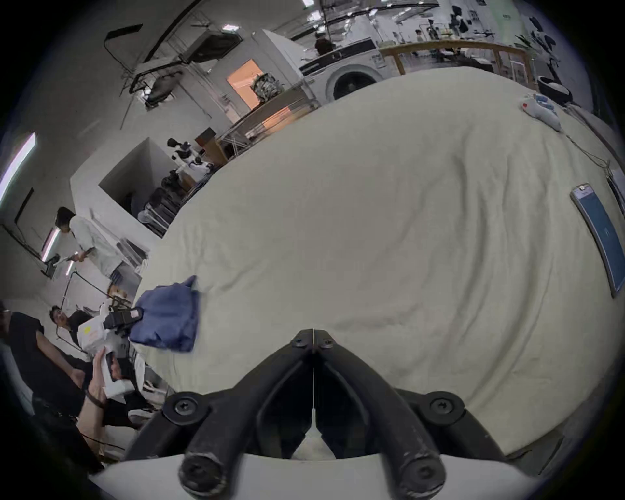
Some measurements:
**Question:** Looking at this photo, what's the depth of pixel 444,137? Measure in centimeters.
**Answer:** 22

**Question:** How far does pixel 324,301 lie from the point of view of this shot? Measure in centimeters.
**Answer:** 20

**Question:** how far is it pixel 387,111 to pixel 438,146
Measure in centimeters.
**Answer:** 25

**Question:** What's the 3D distance pixel 363,225 to pixel 324,301? Measure in centimeters.
**Answer:** 10

